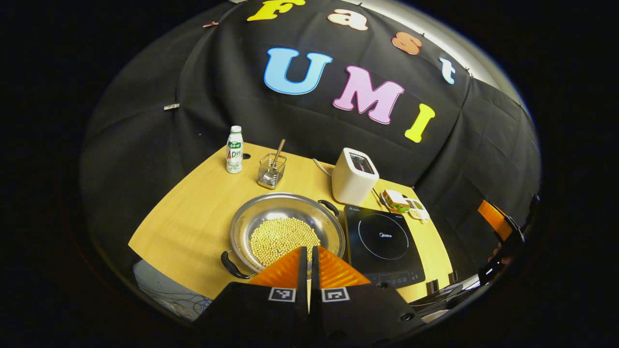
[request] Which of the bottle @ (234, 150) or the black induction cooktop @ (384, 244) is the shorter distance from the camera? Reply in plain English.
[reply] Pretty sure it's the black induction cooktop.
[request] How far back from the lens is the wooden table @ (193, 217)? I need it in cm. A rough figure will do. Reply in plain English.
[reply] Estimated at 34 centimetres.
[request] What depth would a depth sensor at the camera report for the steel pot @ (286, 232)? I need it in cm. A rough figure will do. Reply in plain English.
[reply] I'd say 40 centimetres.
